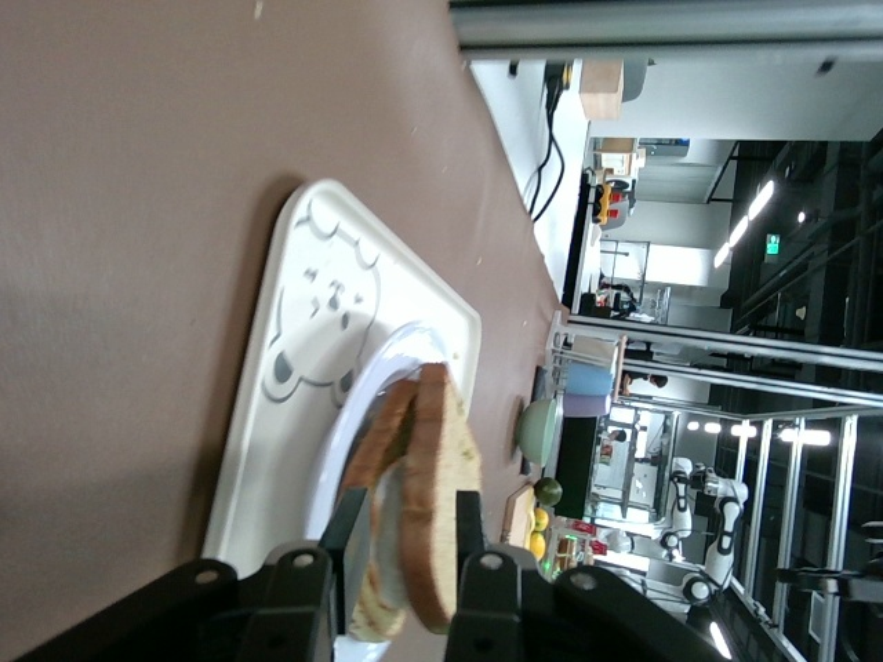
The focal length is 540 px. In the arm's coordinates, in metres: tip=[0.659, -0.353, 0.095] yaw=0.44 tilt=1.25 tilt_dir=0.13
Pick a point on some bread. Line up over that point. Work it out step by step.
Bread: pixel (443, 461)
Going straight down, the gripper lands at: (149, 474)
Offset right in the image ≈ 0.115 m
Offset up in the image ≈ -0.055 m (measured in the arm's xy plane; from this camera angle, the point appears above the landing spot)
Image right, in the arm's axes = (cos(yaw), sin(yaw)) = (cos(0.44), sin(0.44)) = (0.905, 0.426)
Image up, in the arm's axes = (-sin(yaw), cos(yaw)) = (-0.426, 0.905)
Move = offset right × image right + offset up × image up = 0.115 × (0.905, 0.426) + (-0.055) × (-0.426, 0.905) = (0.128, -0.001) m
Goal = tip + move = (0.659, -0.353) + (0.128, -0.001) = (0.787, -0.354) m
Length of the move = √(0.128² + (-0.001)²) = 0.128 m
Lined up before moving (within 0.02 m)? 0.128 ≥ 0.02, so no
